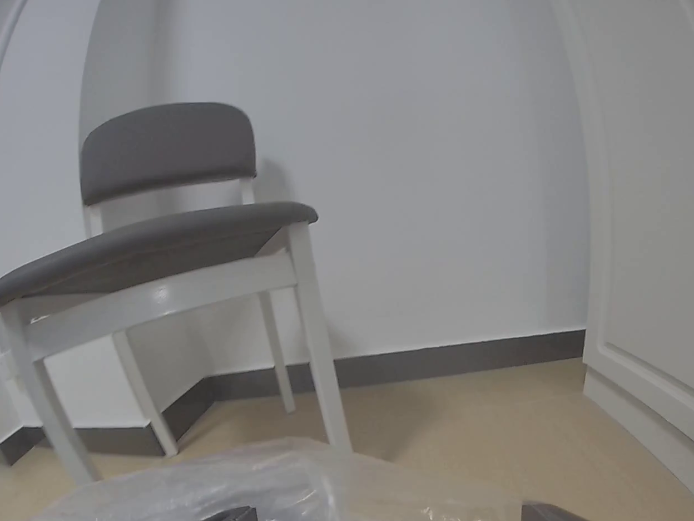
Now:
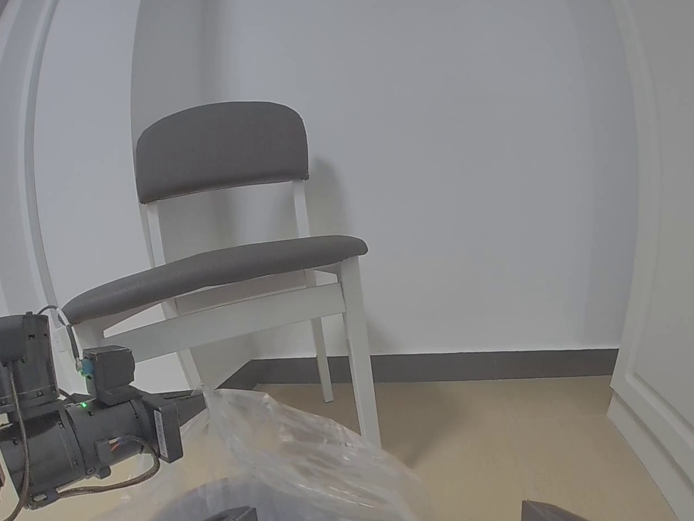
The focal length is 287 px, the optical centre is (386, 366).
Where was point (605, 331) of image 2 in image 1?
[569, 313]
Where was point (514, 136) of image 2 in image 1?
[462, 127]
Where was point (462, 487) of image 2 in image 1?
[446, 481]
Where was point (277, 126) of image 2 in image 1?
[222, 123]
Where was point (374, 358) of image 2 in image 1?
[337, 362]
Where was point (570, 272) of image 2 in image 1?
[527, 256]
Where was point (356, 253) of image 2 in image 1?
[304, 219]
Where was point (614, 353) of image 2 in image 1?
[582, 334]
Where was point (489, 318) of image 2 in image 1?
[451, 309]
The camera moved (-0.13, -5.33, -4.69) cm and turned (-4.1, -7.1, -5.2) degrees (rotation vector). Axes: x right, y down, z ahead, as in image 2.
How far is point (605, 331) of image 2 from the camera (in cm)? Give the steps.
Same point in image 1: (569, 313)
Lens distortion: too large to triangulate
Estimated depth ≈ 73.9 cm
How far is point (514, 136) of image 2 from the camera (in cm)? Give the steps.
Same point in image 1: (462, 127)
Lens distortion: too large to triangulate
Estimated depth ≈ 56.0 cm
